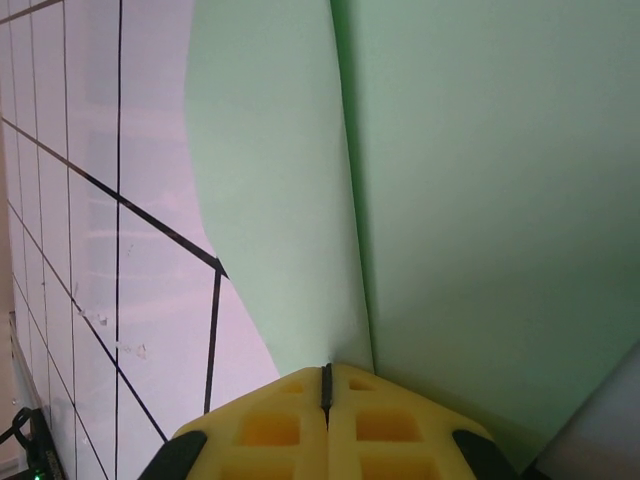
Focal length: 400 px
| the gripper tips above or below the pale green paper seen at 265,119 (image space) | below |
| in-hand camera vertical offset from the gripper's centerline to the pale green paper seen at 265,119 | 2 inches up |
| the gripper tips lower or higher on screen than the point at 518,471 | higher |
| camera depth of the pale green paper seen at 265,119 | 4 inches |
